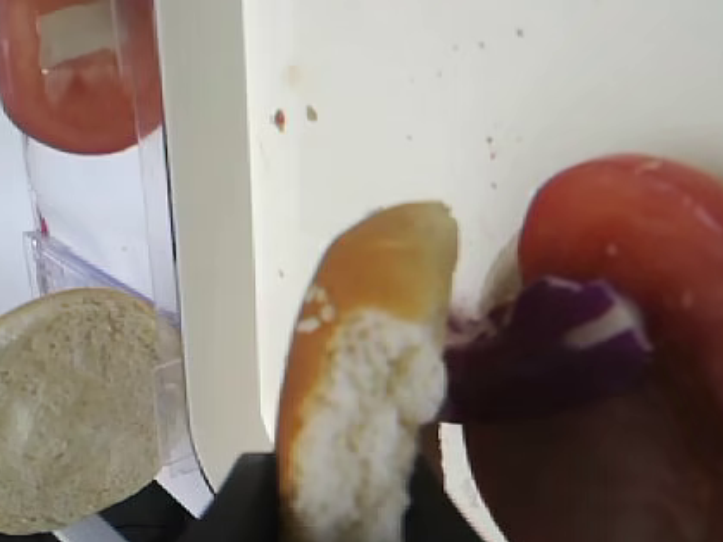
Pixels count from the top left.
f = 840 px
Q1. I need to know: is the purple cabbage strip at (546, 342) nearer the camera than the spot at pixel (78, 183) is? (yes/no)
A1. Yes

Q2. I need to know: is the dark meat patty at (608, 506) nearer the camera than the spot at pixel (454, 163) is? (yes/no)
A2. Yes

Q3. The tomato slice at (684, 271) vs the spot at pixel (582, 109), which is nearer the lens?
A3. The tomato slice at (684, 271)

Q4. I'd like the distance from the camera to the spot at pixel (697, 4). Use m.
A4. 0.15 m

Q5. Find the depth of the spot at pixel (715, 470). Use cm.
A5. 13 cm

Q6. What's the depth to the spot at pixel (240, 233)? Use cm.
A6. 27 cm

